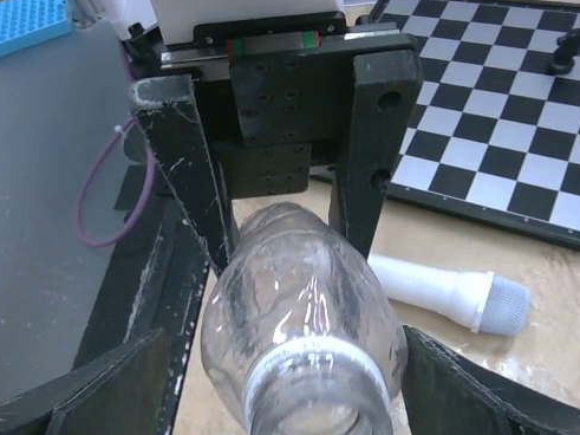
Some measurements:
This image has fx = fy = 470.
Q1. Splitting the photo down the middle, which half would be wrong to throw away if the white microphone is needed, left or right?
Options: left | right
A1. right

Q2. If every pixel's x were replaced by width minus x, which side would the white microphone land on, right or left?
Options: right | left
A2. left

